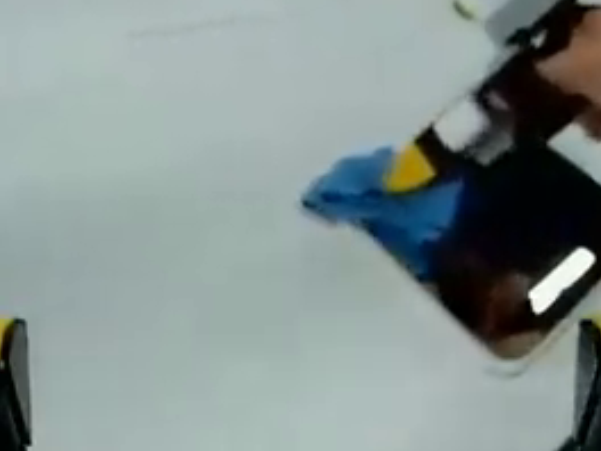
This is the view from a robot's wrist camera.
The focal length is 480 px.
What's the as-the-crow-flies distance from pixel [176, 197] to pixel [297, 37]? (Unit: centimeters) 33.0 centimetres
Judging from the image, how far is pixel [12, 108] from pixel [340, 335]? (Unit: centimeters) 37.8 centimetres
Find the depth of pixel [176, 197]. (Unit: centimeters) 35.0 centimetres
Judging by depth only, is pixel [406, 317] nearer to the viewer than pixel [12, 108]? Yes
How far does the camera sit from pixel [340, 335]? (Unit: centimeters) 27.9 centimetres
